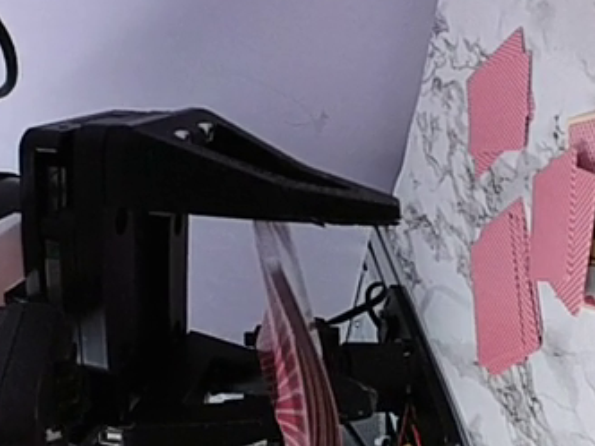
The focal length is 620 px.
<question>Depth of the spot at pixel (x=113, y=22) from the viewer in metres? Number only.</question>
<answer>0.550</answer>
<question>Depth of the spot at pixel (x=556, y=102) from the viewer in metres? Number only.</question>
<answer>0.332</answer>
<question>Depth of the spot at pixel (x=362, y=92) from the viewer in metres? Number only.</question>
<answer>0.618</answer>
